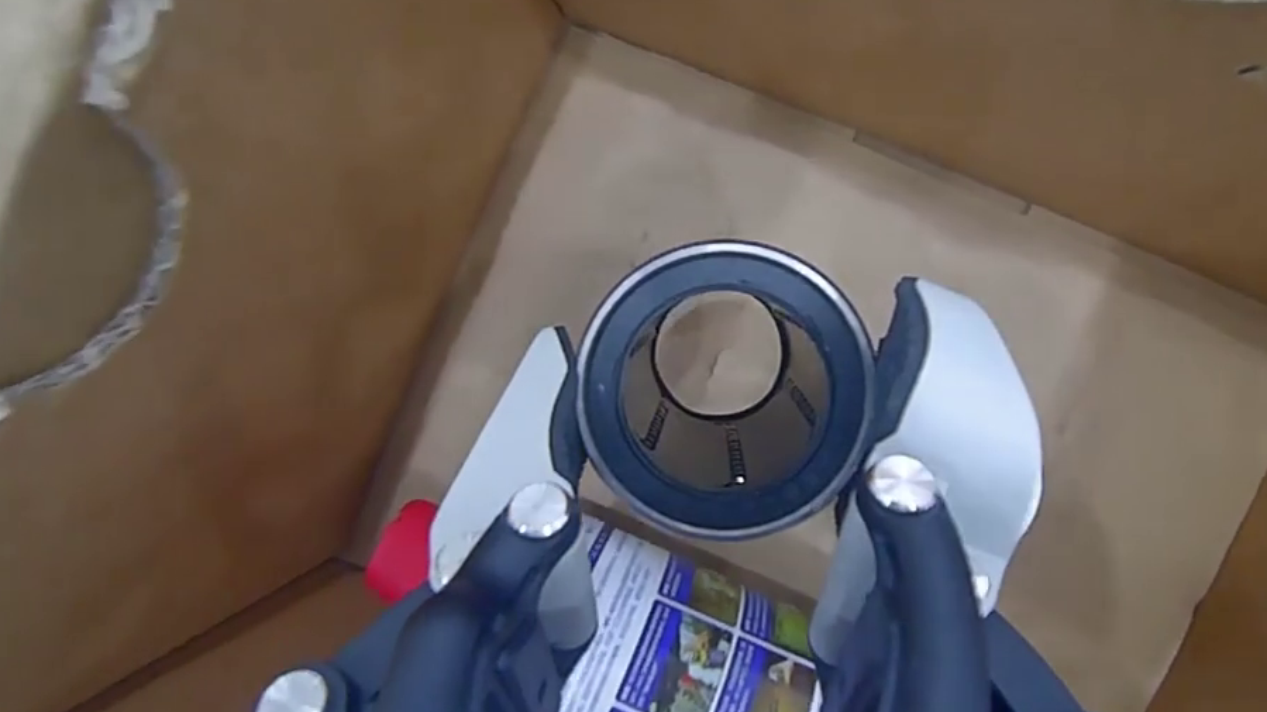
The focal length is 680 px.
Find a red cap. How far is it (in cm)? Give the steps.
Location: (400, 557)
Edges: (385, 599), (429, 502)
Span in pixels = sqrt((429 - 385)**2 + (599 - 502)**2) = 107 px
Physical span ~ 3.1 cm
Depth = focal length * physical span / span in pixels = 680 * 3.1 / 107 = 19.7 cm
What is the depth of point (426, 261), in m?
0.218
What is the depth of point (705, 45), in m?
0.217
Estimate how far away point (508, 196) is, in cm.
24.5
